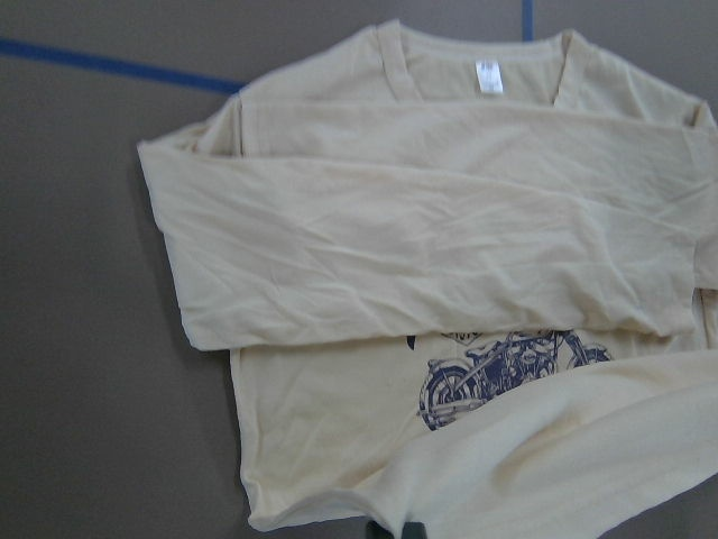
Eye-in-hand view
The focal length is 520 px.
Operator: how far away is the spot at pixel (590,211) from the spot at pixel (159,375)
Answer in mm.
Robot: About 348 mm.
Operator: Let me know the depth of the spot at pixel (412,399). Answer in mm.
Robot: About 374 mm.
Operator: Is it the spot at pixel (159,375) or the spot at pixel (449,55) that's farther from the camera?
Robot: The spot at pixel (449,55).
